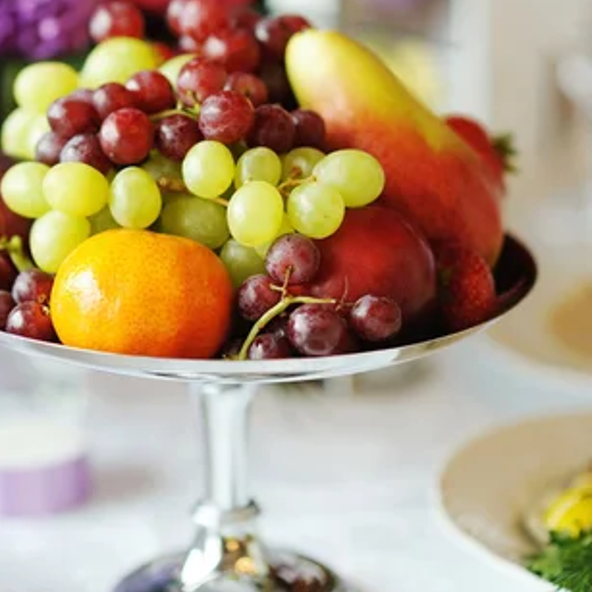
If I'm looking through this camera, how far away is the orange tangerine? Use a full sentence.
The camera sees the orange tangerine at a depth of 102.2 centimeters.
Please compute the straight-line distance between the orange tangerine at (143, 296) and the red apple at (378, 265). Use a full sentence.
The direct distance between the orange tangerine at (143, 296) and the red apple at (378, 265) works out to 9.3 centimeters.
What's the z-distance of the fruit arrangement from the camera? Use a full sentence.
The scene depth at the fruit arrangement is 105.2 centimeters.
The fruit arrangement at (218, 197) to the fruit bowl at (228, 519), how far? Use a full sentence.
The distance separating the fruit arrangement at (218, 197) and the fruit bowl at (228, 519) is roughly 16.7 centimeters.
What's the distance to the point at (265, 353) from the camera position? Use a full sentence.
In this image, the depth of the point at (265, 353) is roughly 101.2 centimeters.
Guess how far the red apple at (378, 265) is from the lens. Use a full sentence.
The depth of the red apple at (378, 265) is 103.5 centimeters.
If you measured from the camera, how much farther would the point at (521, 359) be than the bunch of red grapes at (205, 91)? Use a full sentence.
The camera's distance to the point at (521, 359) is greater than its distance to the bunch of red grapes at (205, 91) by 29.0 centimeters.
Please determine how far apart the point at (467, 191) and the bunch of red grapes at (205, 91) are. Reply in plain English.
Straight-line distance, the point at (467, 191) to the bunch of red grapes at (205, 91): 11.8 centimeters.
